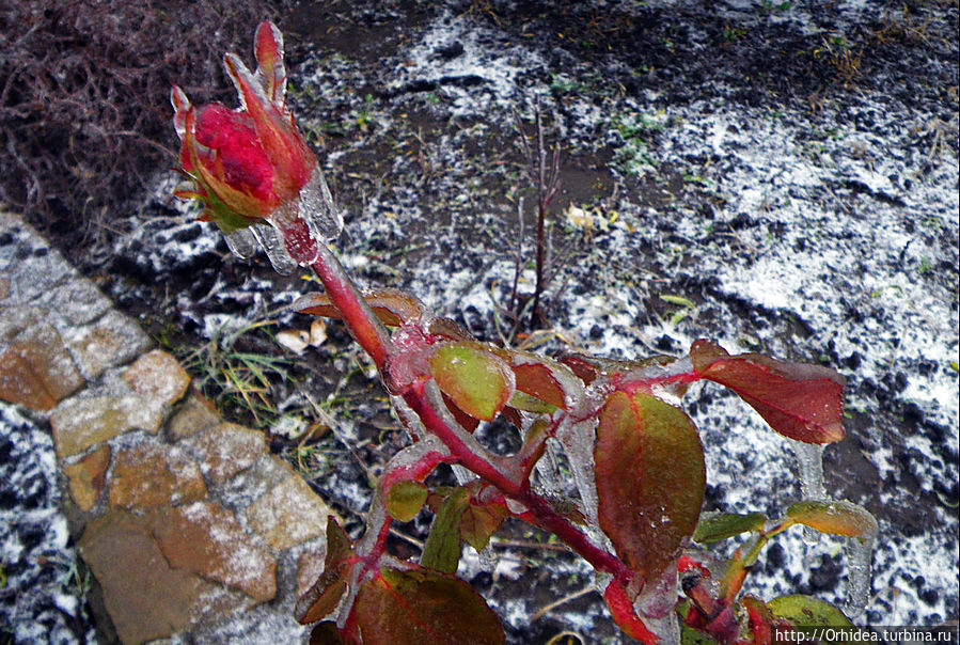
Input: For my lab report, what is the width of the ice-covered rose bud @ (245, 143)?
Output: 28 mm
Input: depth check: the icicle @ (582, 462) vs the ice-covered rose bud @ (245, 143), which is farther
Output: the icicle
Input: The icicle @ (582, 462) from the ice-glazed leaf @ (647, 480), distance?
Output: 40 mm
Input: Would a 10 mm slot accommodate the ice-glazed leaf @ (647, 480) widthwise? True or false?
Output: false
